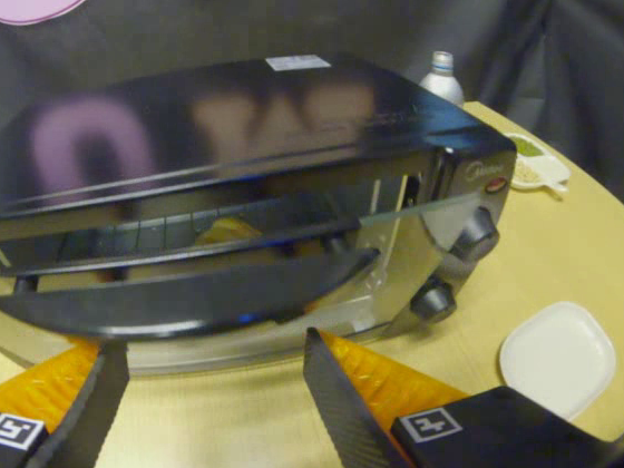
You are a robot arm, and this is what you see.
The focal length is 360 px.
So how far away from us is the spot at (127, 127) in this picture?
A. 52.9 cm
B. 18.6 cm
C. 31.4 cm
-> B.
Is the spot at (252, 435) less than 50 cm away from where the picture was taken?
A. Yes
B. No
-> A.
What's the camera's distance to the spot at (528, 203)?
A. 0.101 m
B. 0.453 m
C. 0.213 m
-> B.
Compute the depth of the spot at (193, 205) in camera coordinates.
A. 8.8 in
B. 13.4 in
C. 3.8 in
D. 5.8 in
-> D.
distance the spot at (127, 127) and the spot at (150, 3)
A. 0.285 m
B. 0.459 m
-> B.
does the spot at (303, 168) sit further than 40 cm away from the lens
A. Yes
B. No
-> B.
